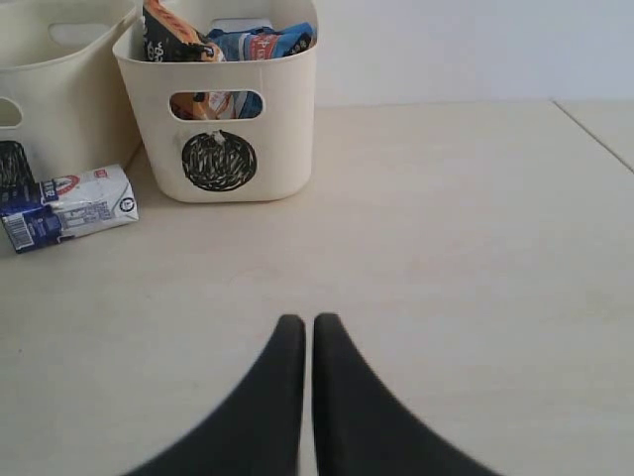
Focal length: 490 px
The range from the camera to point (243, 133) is 424 millimeters.
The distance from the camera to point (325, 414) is 80 millimeters.
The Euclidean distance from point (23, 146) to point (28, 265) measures 104 millimeters.
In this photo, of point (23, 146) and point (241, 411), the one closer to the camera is point (241, 411).
